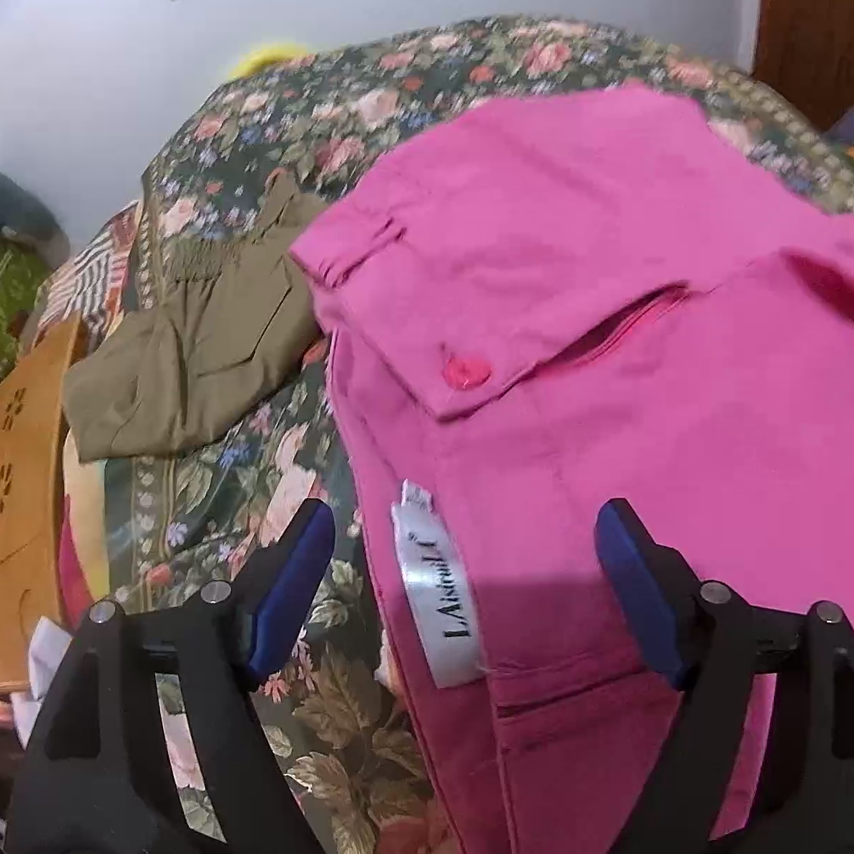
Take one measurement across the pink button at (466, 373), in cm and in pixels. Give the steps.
Actual size ≈ 1.8 cm
Edge pixels: (442, 372), (490, 375)
Size in pixels = √((490 − 442)² + (375 − 372)²) = 48 px
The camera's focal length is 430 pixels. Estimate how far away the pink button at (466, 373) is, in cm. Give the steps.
Depth = focal length × actual size / size in pixels = 430 × 1.8 / 48 = 16.1 cm
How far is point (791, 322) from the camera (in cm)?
15.1
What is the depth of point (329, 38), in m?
0.916
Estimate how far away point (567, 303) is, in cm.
17.0
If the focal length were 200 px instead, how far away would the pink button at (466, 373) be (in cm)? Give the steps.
Depth = focal length × actual size / size in pixels = 200 × 1.8 / 48 = 7.5 cm
